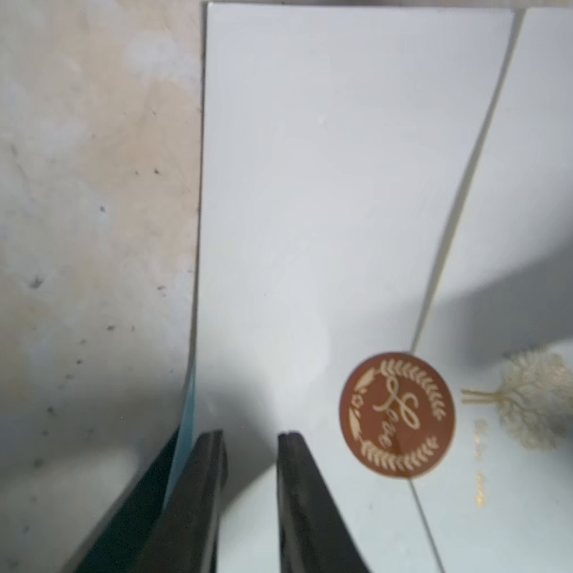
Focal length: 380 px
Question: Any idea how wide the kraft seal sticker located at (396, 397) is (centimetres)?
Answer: 3.6 centimetres

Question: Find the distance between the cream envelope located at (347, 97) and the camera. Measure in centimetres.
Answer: 12.1 centimetres

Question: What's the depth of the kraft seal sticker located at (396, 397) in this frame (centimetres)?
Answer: 11.4 centimetres

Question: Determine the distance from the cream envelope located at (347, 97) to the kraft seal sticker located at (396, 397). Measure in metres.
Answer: 0.087 metres

